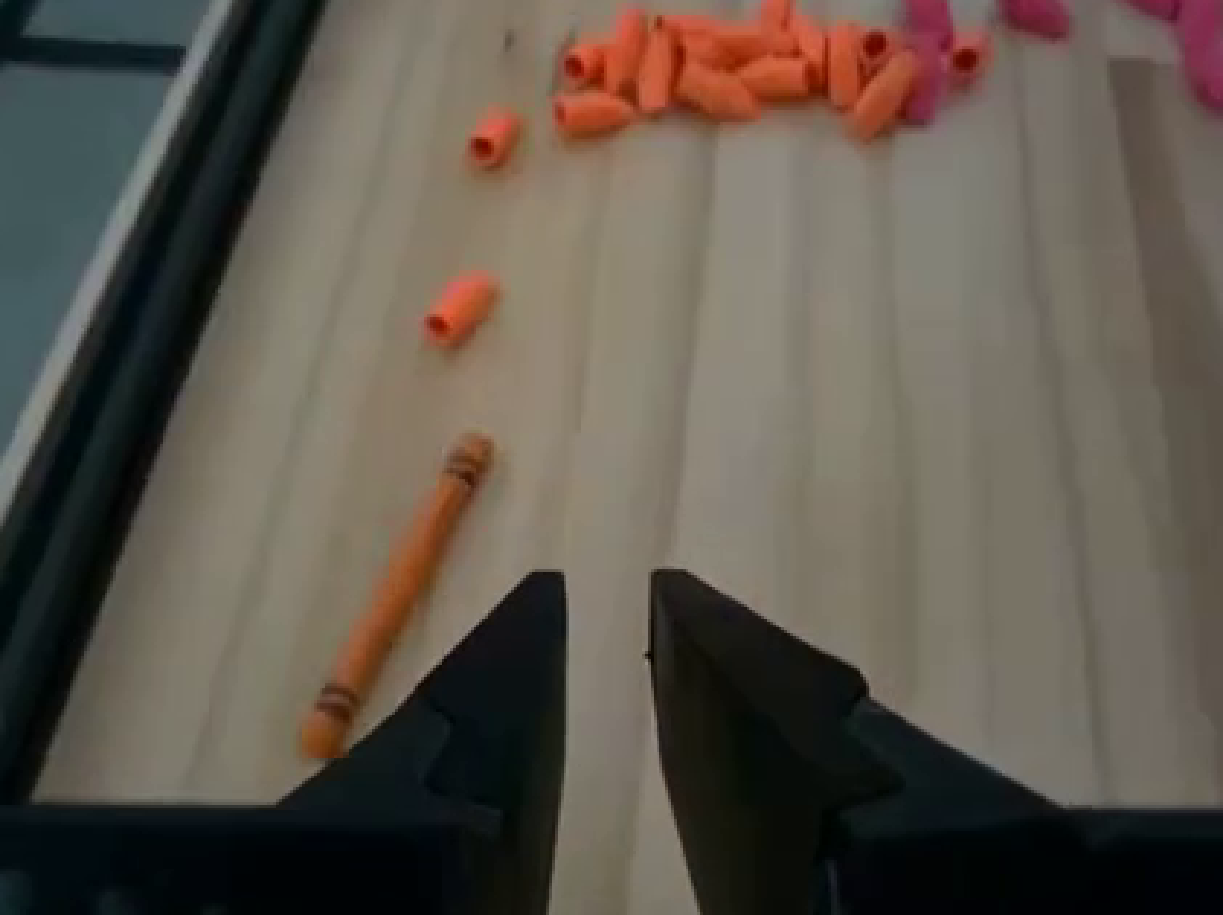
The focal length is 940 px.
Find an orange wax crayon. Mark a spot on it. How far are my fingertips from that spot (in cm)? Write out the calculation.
Where the fingertips would meet: at (627, 617), depth ≈ 11.0 cm
Orange wax crayon: at (370, 643), depth ≈ 20.5 cm
Ahead = object depth − fingertip depth = 20.5 − 11.0 = 9.5 cm
Right of the fingertips ≈ -4.7 cm
Down from the fingertips ≈ 2.2 cm
Distance = √(ahead² + right² + down²) = √(9.5² + (-4.7)² + 2.2²) = 10.8 cm
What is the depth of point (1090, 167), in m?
0.26
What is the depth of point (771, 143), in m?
0.27
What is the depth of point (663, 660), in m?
0.10
